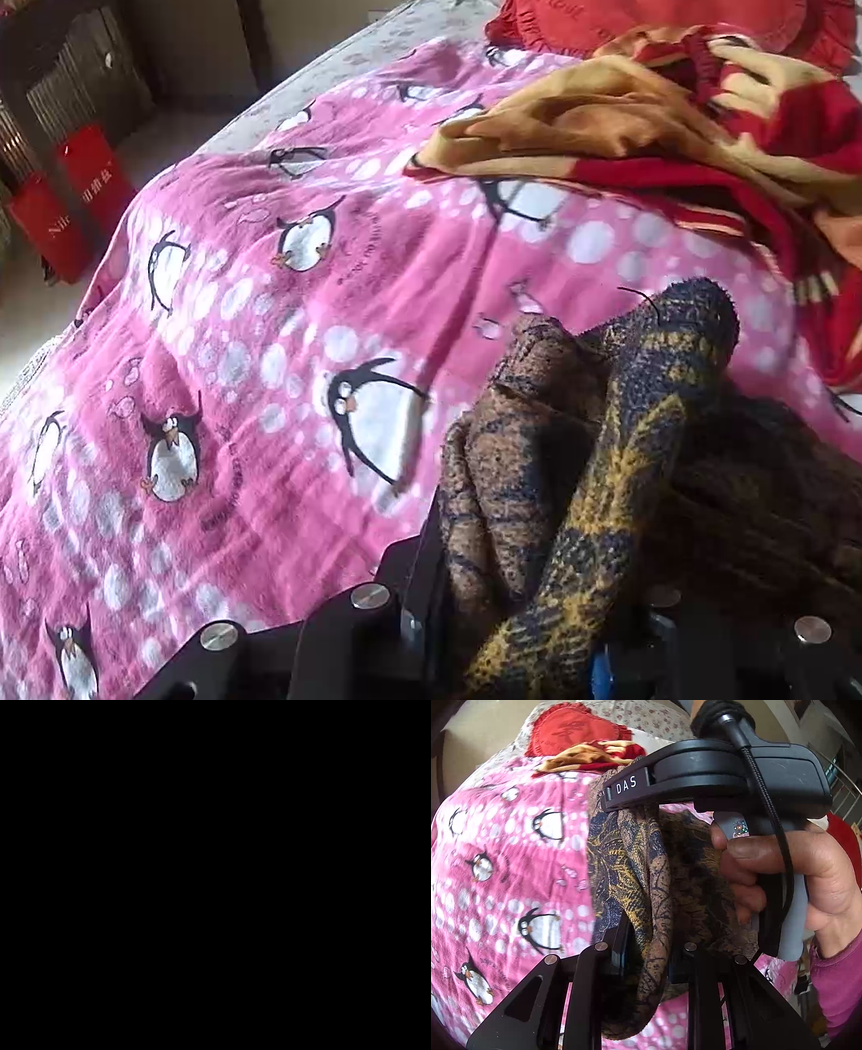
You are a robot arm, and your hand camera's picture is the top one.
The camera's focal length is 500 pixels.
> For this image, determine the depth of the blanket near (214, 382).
The camera is separated from the blanket near (214, 382) by 23.9 centimeters.
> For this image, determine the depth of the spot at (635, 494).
The camera is separated from the spot at (635, 494) by 7.6 centimeters.
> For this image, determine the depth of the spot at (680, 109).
The camera is separated from the spot at (680, 109) by 20.4 centimeters.
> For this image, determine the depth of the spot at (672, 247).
The camera is separated from the spot at (672, 247) by 20.6 centimeters.
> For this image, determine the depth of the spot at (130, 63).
The camera is separated from the spot at (130, 63) by 159.6 centimeters.
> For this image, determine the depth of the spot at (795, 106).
The camera is separated from the spot at (795, 106) by 16.9 centimeters.
